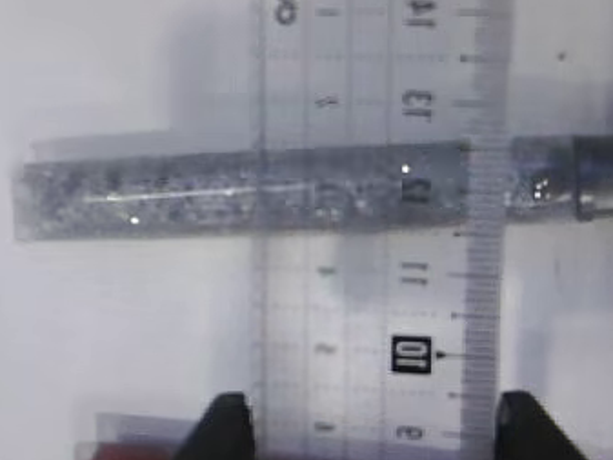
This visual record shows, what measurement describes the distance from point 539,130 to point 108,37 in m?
0.077

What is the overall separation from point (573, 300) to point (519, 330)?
0.036ft

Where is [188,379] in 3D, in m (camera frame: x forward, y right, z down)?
(0.174, -0.023, 0.029)

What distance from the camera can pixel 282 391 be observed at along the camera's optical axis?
118 mm

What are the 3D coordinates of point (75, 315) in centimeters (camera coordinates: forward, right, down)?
(17.7, -4.4, 1.7)

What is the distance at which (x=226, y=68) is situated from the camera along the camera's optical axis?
0.517ft

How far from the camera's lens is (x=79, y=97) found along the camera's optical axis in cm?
16.6

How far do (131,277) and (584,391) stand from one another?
3.39 inches

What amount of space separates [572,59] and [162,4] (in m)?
0.071

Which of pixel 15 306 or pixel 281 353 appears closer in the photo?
pixel 281 353

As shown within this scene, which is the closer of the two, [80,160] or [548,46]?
[548,46]

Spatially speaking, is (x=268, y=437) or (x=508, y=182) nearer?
(x=268, y=437)

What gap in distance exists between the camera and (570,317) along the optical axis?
0.502ft

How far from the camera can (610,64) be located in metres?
0.142

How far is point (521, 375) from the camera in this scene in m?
0.158

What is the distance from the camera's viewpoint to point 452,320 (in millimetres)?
112

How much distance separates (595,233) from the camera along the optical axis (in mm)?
149

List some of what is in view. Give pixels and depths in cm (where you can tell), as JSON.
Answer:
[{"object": "clear ruler", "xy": [373, 48]}, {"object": "silver glitter glue", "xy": [157, 193], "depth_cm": 16.1}]
